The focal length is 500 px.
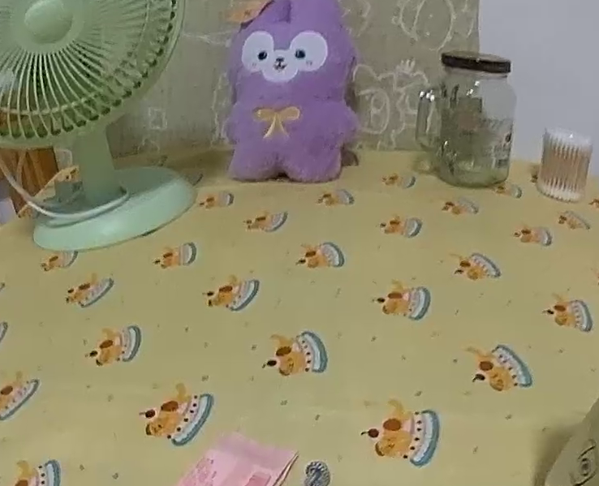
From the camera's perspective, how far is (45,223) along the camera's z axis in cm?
45.8

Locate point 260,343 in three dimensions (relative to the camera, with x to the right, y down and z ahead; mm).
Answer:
(-23, 60, 294)

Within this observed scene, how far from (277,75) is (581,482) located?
45.4cm

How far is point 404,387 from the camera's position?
0.838ft

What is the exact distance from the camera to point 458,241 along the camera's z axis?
1.324 ft

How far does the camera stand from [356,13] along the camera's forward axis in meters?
0.551

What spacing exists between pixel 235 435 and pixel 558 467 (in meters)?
0.150

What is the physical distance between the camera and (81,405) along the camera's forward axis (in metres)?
0.255

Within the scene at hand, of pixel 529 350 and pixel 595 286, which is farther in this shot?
pixel 595 286

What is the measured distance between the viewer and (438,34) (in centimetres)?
55.1

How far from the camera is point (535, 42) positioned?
53.5 cm

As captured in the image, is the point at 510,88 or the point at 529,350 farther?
the point at 510,88

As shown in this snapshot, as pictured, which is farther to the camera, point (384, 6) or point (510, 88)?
point (384, 6)

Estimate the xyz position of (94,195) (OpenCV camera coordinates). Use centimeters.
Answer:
(-20.2, -5.7, 47.5)

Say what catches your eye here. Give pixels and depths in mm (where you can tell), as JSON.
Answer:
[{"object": "cotton-swab tub", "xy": [566, 165], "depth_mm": 483}, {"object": "glass jar", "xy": [472, 118]}, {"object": "green fan", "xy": [48, 41], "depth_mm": 312}, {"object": "purple plush", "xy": [290, 92], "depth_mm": 498}, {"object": "beige board", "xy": [417, 2], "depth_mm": 536}, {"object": "small keyring", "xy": [316, 476]}]

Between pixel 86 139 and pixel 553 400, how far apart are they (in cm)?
44.2

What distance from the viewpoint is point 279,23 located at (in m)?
0.516

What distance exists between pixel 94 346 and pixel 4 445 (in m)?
0.091
